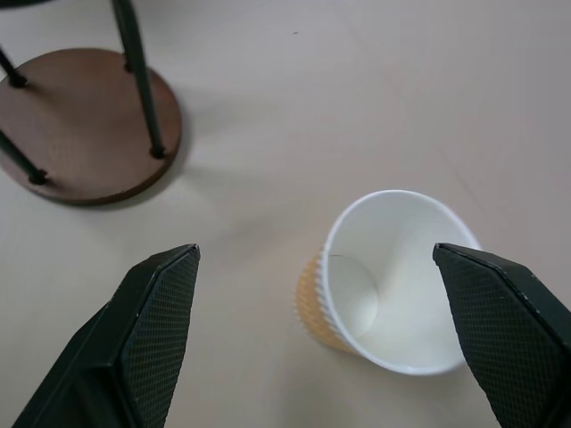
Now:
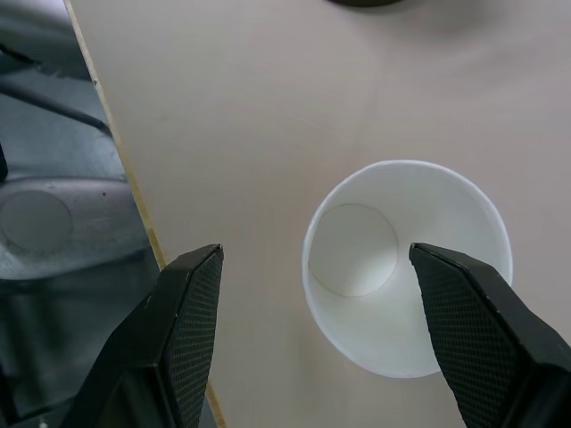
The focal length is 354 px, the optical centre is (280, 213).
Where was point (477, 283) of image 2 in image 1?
on the gripper
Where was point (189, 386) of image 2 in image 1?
on the gripper
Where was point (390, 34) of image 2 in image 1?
[146, 233]
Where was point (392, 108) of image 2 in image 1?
hidden
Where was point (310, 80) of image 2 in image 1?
[56, 297]
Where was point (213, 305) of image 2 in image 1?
on the gripper
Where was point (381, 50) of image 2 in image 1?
[138, 251]
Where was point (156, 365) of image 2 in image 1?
on the gripper
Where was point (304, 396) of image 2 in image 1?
out of view
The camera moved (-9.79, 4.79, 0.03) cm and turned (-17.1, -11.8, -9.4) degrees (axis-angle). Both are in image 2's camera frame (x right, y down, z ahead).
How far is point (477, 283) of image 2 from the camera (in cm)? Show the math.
Same point in image 1: it moves with the camera, so can't triangulate
Depth ≈ 7.3 cm
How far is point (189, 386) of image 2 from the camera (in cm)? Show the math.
Same point in image 1: it moves with the camera, so can't triangulate
Depth ≈ 6.9 cm
